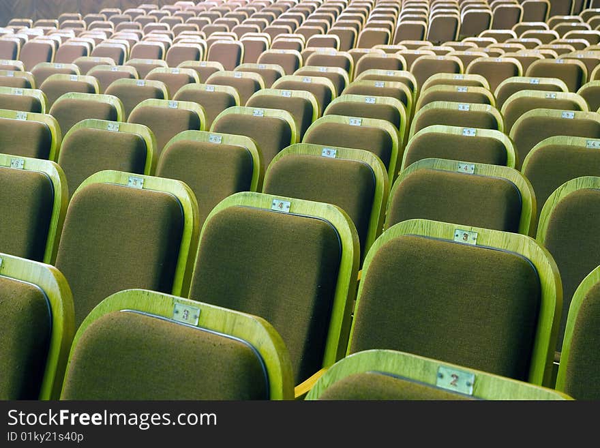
closer: the spot at <13, 278> or the metal number plate @ <455, 380>: metal number plate @ <455, 380>
the light green wooden trim @ <430, 376>–the seat cushion @ <157, 365> distance (meters): 0.55
the seat cushion @ <157, 365> camera distance (meters): 1.98
the light green wooden trim @ <430, 376> camera range (meters): 1.76
greater camera distance (the spot at <517, 322>, the spot at <187, 339>): spot at <517, 322>
depth to the spot at <142, 376> (meters): 2.00
Euclidean distance the spot at <517, 322> to the metal number plate @ <455, 380> (meters): 0.61
Euclidean distance the spot at <142, 376> to the spot at <13, 278> (meters): 0.44
